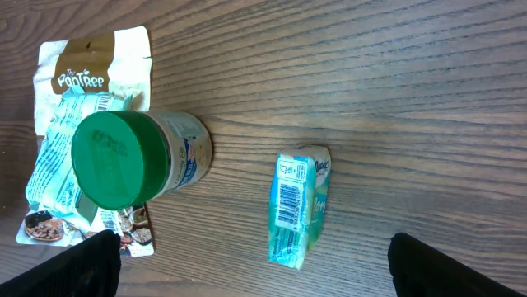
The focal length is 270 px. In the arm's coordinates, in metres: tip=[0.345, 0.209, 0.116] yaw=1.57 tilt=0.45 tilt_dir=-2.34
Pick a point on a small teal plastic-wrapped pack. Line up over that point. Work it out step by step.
Small teal plastic-wrapped pack: at (298, 207)
Going straight down, the gripper lands at: (300, 191)
Gap right in the image ≈ -0.002 m
Gap up in the image ≈ -0.011 m
Image right, in the arm's axes = (cos(yaw), sin(yaw)) = (cos(1.57), sin(1.57)) = (0.001, 1.000)
Image up, in the arm's axes = (-sin(yaw), cos(yaw)) = (-1.000, 0.001)
Move = gap right × image right + gap up × image up = -0.002 × (0.001, 1.000) + (-0.011) × (-1.000, 0.001) = (0.011, -0.002) m
Target = tip + move = (0.345, 0.209) + (0.011, -0.002) = (0.356, 0.207) m
Length of the move = √(0.011² + (-0.002)²) = 0.011 m
Already lined up (within 0.02 m)? 0.011 < 0.02, so yes
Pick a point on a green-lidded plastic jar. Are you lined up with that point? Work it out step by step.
Green-lidded plastic jar: at (124, 161)
Going straight down, the gripper lands at: (300, 191)
Gap right in the image ≈ -0.107 m
Gap up in the image ≈ 0.016 m
Image right, in the arm's axes = (cos(yaw), sin(yaw)) = (cos(1.57), sin(1.57)) = (0.001, 1.000)
Image up, in the arm's axes = (-sin(yaw), cos(yaw)) = (-1.000, 0.001)
Move = gap right × image right + gap up × image up = -0.107 × (0.001, 1.000) + 0.016 × (-1.000, 0.001) = (-0.016, -0.107) m
Target = tip + move = (0.345, 0.209) + (-0.016, -0.107) = (0.329, 0.102) m
Length of the move = √((-0.016)² + (-0.107)²) = 0.108 m
Lined up (within 0.02 m)? 0.108 ≥ 0.02, so no
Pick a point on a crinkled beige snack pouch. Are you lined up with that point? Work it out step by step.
Crinkled beige snack pouch: at (91, 75)
Going straight down, the gripper lands at: (300, 191)
Gap right in the image ≈ -0.220 m
Gap up in the image ≈ 0.084 m
Image right, in the arm's axes = (cos(yaw), sin(yaw)) = (cos(1.57), sin(1.57)) = (0.001, 1.000)
Image up, in the arm's axes = (-sin(yaw), cos(yaw)) = (-1.000, 0.001)
Move = gap right × image right + gap up × image up = -0.220 × (0.001, 1.000) + 0.084 × (-1.000, 0.001) = (-0.084, -0.220) m
Target = tip + move = (0.345, 0.209) + (-0.084, -0.220) = (0.261, -0.011) m
Length of the move = √((-0.084)² + (-0.220)²) = 0.235 m
Lined up (within 0.02 m)? 0.235 ≥ 0.02, so no
